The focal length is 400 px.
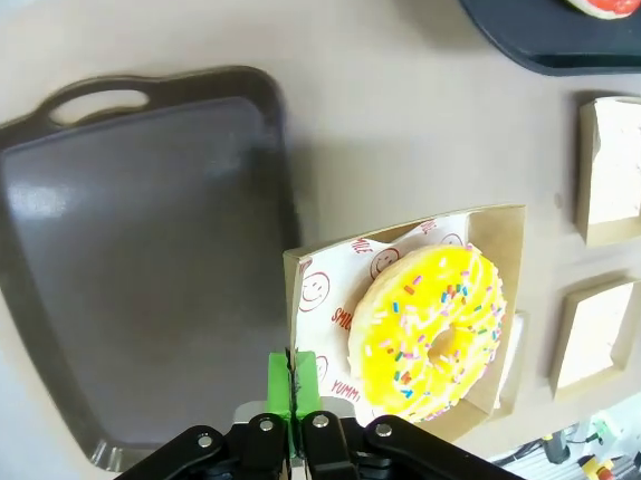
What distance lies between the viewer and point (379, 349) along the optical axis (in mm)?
167

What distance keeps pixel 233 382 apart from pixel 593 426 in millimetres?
809

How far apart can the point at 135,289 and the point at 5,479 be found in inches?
18.24

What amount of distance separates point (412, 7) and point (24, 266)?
411mm

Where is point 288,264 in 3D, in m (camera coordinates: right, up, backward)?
(-0.011, -0.009, -0.146)

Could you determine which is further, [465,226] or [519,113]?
[519,113]

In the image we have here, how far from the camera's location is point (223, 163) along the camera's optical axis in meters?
0.304

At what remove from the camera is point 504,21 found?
0.290 metres

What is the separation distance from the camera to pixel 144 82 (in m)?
0.252

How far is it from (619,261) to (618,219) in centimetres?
5.8

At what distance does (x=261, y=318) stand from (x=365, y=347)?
0.202m

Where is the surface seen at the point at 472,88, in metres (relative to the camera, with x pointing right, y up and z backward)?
(0.130, 0.128, -0.310)

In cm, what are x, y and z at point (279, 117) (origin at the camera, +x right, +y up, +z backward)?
(-2.9, 8.8, -28.0)

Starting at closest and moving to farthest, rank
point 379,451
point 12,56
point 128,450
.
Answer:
point 379,451 < point 12,56 < point 128,450

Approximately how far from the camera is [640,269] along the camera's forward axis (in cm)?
40.6

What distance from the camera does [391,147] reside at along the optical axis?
0.320m

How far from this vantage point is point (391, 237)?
0.559 feet

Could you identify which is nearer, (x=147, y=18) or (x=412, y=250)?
(x=412, y=250)

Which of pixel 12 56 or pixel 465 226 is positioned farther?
pixel 12 56

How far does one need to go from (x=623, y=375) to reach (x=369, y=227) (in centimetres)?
49.6

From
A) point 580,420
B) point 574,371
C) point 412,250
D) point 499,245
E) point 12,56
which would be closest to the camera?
point 412,250

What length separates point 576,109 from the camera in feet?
1.071

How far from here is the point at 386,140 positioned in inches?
12.50
